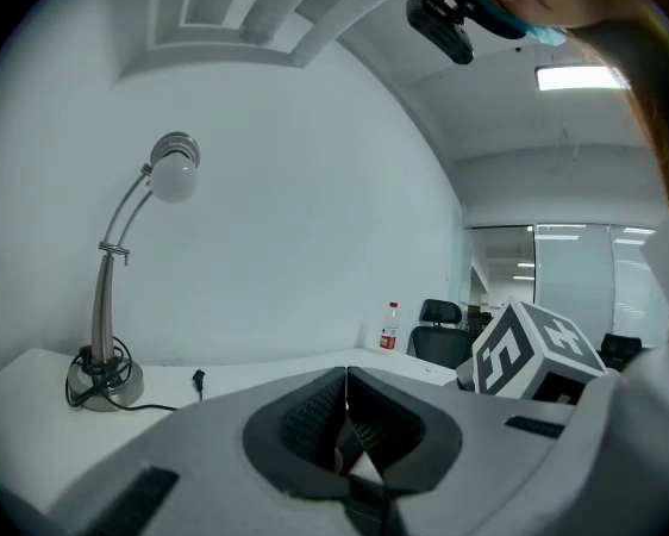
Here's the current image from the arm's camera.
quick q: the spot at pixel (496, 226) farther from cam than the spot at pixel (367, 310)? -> Yes.
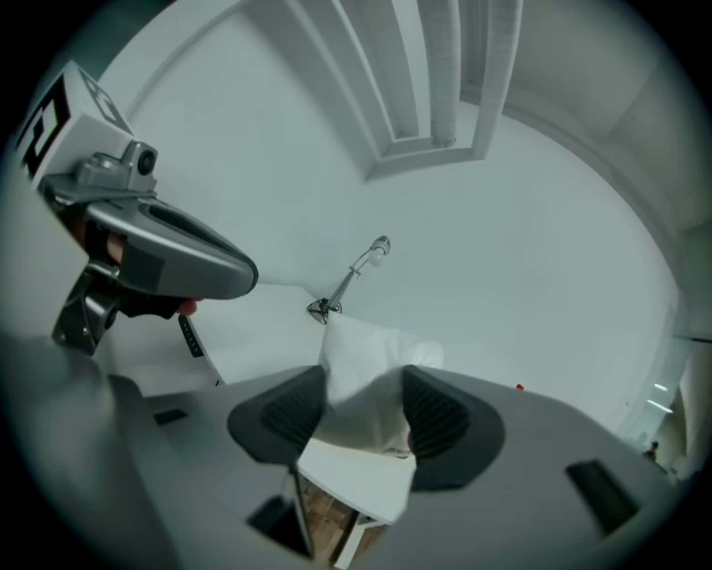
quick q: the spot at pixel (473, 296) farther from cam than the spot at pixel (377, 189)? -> No.
